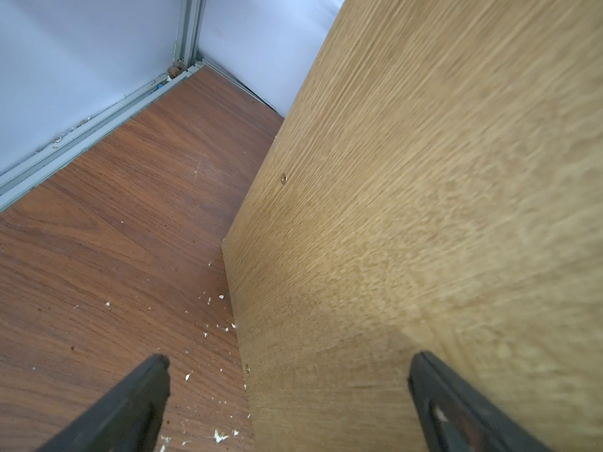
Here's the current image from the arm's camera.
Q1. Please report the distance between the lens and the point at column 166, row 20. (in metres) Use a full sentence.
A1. Looking through the camera, the point at column 166, row 20 is about 0.402 metres away.

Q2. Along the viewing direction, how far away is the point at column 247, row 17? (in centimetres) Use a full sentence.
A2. From where the picture was taken, the point at column 247, row 17 is about 44.0 centimetres away.

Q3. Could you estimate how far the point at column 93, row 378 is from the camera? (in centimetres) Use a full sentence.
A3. The camera is separated from the point at column 93, row 378 by 20.1 centimetres.

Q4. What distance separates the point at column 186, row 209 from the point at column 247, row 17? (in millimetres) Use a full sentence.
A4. The real-world distance between the point at column 186, row 209 and the point at column 247, row 17 is approximately 352 millimetres.

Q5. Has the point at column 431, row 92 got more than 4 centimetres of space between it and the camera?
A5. yes

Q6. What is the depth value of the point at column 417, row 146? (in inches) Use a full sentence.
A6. The point at column 417, row 146 appears at a camera distance of 4.0 inches.

